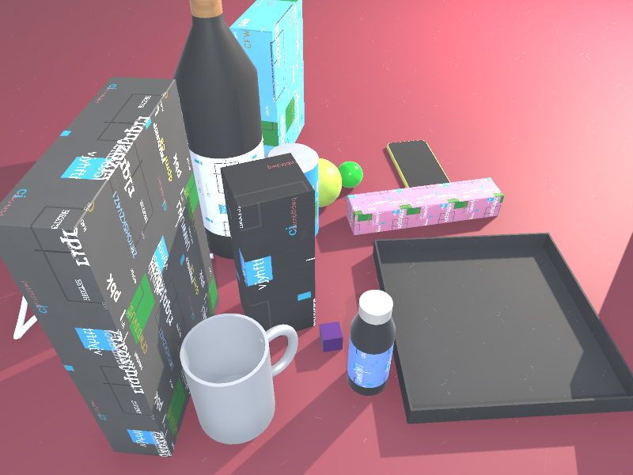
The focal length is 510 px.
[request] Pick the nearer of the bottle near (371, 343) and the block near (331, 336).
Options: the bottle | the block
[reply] the bottle
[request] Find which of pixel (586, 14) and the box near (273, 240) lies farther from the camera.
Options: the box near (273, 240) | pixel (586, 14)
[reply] pixel (586, 14)
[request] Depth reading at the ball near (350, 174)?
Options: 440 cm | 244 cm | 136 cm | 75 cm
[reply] 75 cm
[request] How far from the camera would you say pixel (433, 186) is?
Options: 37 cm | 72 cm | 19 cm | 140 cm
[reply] 72 cm
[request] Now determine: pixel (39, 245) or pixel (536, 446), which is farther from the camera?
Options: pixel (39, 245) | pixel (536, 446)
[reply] pixel (536, 446)
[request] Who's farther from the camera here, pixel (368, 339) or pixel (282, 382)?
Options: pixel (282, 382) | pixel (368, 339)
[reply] pixel (282, 382)
